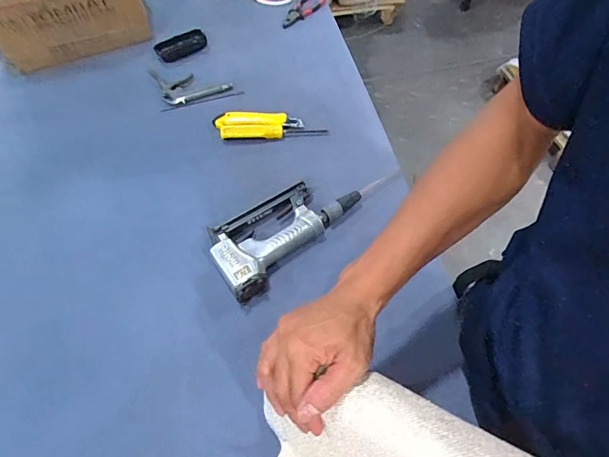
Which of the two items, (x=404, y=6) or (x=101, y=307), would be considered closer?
(x=101, y=307)

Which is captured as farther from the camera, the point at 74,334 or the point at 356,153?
the point at 356,153

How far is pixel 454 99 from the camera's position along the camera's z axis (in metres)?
1.787

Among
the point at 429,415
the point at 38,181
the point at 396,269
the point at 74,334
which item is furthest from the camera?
the point at 38,181

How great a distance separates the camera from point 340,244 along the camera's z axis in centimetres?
61.0

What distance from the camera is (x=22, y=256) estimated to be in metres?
0.630

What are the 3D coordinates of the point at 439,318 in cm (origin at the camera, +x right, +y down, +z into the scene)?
(19.6, 12.9, 55.8)

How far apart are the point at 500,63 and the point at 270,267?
1.769 metres

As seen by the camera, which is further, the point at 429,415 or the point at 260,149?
the point at 260,149

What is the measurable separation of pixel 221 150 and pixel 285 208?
184 mm

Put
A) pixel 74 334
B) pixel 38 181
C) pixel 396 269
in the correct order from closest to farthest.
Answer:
pixel 396 269 → pixel 74 334 → pixel 38 181

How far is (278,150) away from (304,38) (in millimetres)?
348

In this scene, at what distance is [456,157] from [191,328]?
0.430 metres

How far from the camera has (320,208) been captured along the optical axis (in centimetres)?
63.9

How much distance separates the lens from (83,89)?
0.767 metres

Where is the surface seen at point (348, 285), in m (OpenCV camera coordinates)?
(0.042, 0.055, 0.370)

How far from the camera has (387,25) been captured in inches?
81.50

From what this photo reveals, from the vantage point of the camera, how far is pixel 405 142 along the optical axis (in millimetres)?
1679

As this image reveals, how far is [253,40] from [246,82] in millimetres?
131

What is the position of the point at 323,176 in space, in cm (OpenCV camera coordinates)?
(3.5, -9.4, 69.4)

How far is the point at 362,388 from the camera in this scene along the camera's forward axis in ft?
1.052

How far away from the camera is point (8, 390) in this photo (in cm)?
53.1

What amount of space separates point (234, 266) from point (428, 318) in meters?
0.290
